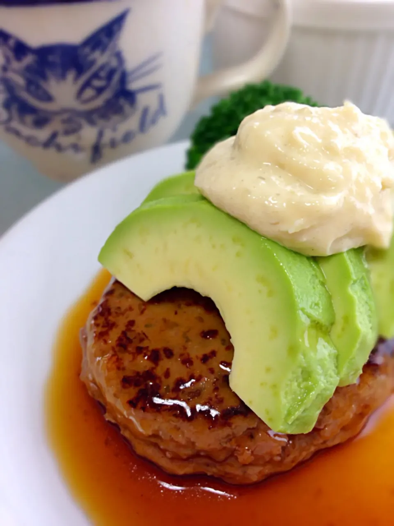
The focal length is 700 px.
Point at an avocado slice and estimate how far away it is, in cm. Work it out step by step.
Pixel: (243, 300)
Opposite edges: (143, 206), (332, 393)
Apparent size = √((332 − 143)² + (393 − 206)²) = 266 px
Physical size ≈ 6.3 cm
Distance = focal length × physical size / apparent size = 700 × 6.3 / 266 = 16.6 cm
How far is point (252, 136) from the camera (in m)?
0.17
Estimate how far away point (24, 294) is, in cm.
20.6
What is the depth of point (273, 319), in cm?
16.2
